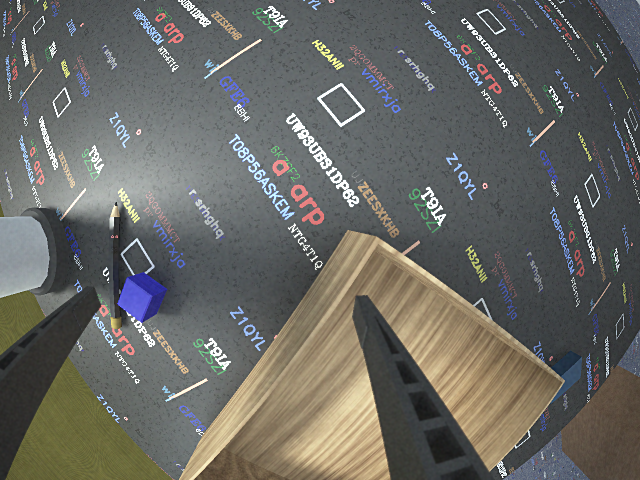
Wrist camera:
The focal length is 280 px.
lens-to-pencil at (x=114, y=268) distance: 188 millimeters
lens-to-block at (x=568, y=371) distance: 196 millimeters
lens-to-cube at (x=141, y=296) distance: 173 millimeters
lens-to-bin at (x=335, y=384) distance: 205 millimeters
